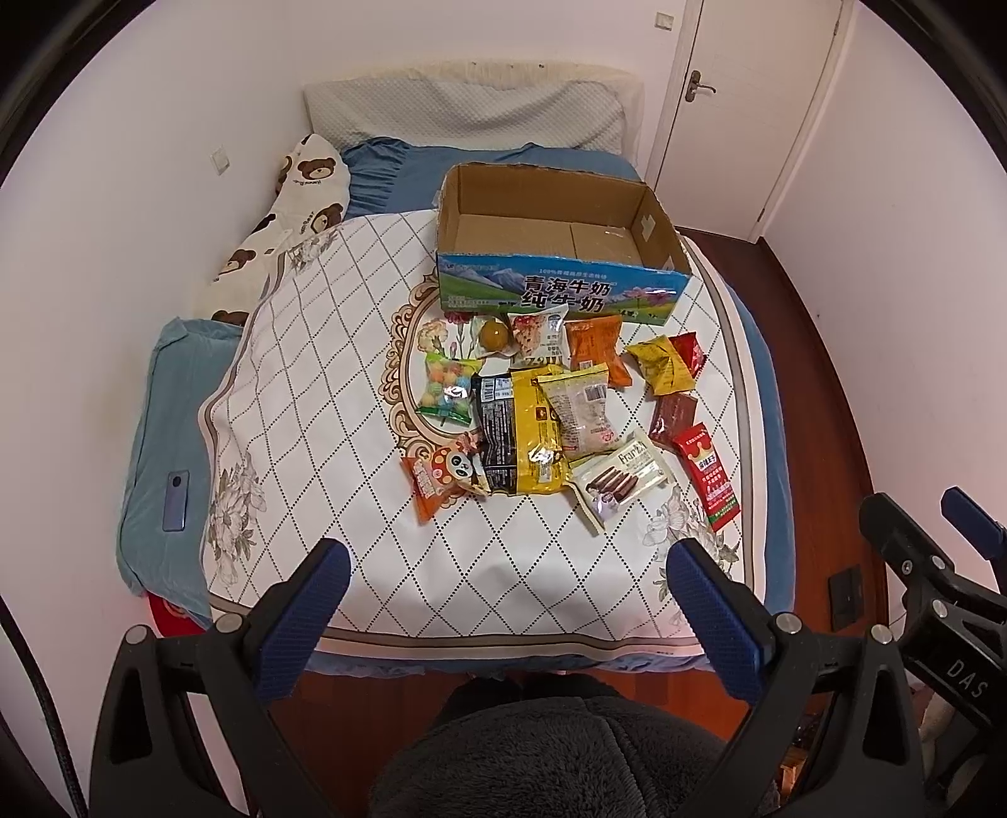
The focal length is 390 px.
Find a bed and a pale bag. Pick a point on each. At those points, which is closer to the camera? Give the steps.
Bed: at (189, 441), depth: about 70.0 cm
Pale bag: at (583, 409), depth: about 46.3 cm
Depths: 46.3 < 70.0
Closer: pale bag
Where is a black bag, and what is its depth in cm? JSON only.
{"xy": [495, 435], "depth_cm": 46.7}
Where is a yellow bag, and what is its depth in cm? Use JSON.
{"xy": [535, 435], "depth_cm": 46.4}
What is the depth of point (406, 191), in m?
1.249
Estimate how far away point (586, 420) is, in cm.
45.7
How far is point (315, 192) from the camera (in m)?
1.114
